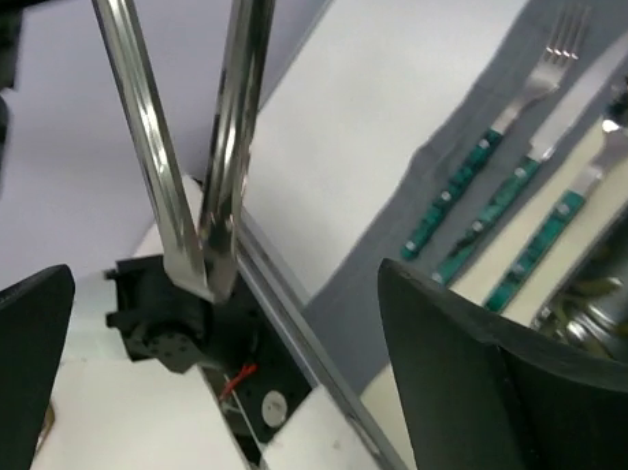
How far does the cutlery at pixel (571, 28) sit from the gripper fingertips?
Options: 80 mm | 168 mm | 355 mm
355 mm
